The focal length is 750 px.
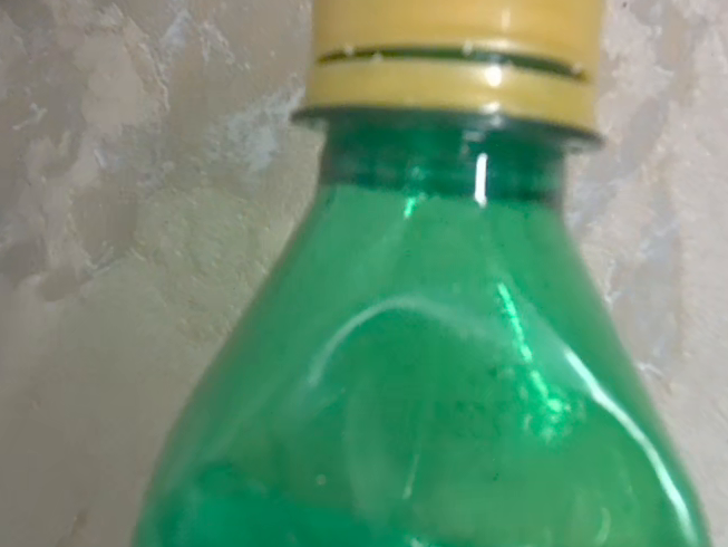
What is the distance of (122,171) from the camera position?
179 mm

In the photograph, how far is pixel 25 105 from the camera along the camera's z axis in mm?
188

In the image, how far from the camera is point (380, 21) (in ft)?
0.235

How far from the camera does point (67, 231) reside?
0.183 m

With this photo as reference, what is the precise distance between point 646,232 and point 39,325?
0.141m

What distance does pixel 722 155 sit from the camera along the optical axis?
0.142 meters

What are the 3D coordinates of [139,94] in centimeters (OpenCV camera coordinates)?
(-5.3, -4.0, 17.8)

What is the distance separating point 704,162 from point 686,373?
38 millimetres

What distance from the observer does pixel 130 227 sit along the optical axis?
0.178m

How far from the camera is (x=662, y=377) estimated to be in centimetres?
14.4

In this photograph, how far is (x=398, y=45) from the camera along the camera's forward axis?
0.233 feet

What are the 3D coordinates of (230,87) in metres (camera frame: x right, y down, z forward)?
(-0.031, -0.040, 0.172)

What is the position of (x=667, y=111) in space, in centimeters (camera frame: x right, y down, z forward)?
(5.9, -3.0, 14.5)

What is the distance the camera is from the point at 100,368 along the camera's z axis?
0.180 m
